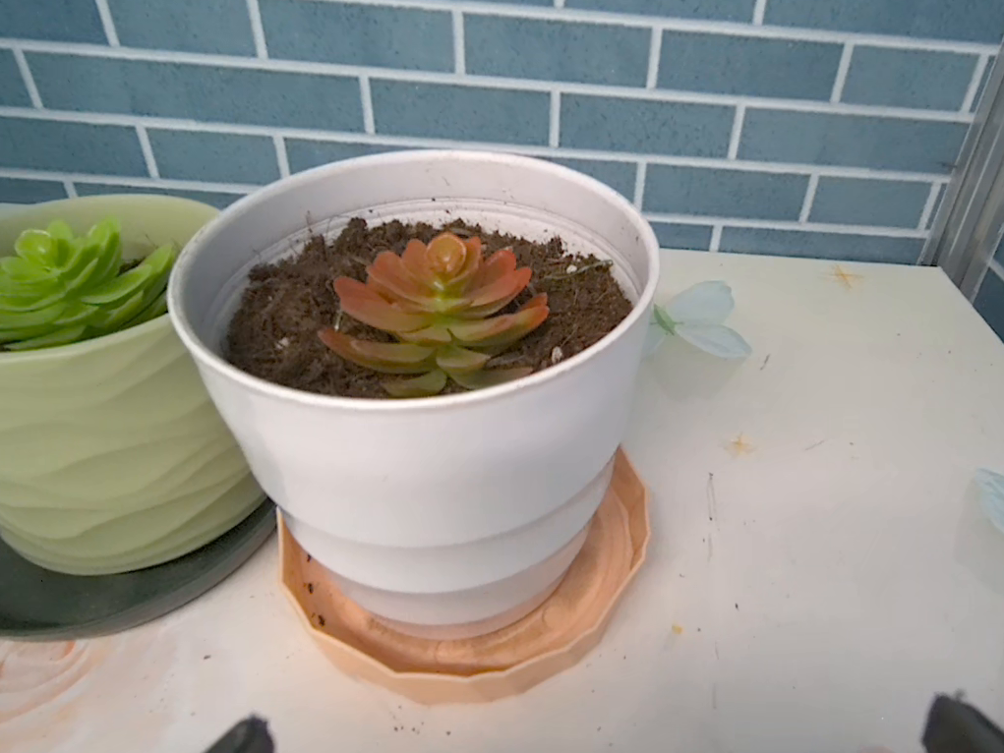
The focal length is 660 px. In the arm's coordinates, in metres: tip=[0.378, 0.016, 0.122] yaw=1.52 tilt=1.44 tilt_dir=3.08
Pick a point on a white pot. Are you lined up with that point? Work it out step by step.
White pot: pixel (452, 461)
Spot straight below the gripper: below the picture
Gap right in the picture ≈ -0.031 m
Gap up in the picture ≈ 0.063 m
Picture right, in the arm's axes = (cos(yaw), sin(yaw)) = (cos(1.52), sin(1.52)) = (0.051, 0.999)
Picture up, in the arm's axes = (-sin(yaw), cos(yaw)) = (-0.999, 0.051)
Move = gap right · picture right + gap up · picture up = -0.031 · (0.051, 0.999) + 0.063 · (-0.999, 0.051) = (-0.065, -0.028) m
Goal = tip + move = (0.378, 0.016) + (-0.065, -0.028) = (0.313, -0.012) m
Length of the move = √((-0.065)² + (-0.028)²) = 0.071 m
Lined up (within 0.02 m)? 0.071 ≥ 0.02, so no
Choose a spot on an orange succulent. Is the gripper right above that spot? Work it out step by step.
Orange succulent: pixel (434, 313)
Spot straight below the gripper: below the picture
Gap right in the picture ≈ -0.045 m
Gap up in the picture ≈ 0.114 m
Picture right, in the arm's axes = (cos(yaw), sin(yaw)) = (cos(1.52), sin(1.52)) = (0.051, 0.999)
Picture up, in the arm's axes = (-sin(yaw), cos(yaw)) = (-0.999, 0.051)
Move = gap right · picture right + gap up · picture up = -0.045 · (0.051, 0.999) + 0.114 · (-0.999, 0.051) = (-0.116, -0.039) m
Goal = tip + move = (0.378, 0.016) + (-0.116, -0.039) = (0.262, -0.023) m
Length of the move = √((-0.116)² + (-0.039)²) = 0.122 m
Lined up (within 0.02 m)? 0.122 ≥ 0.02, so no
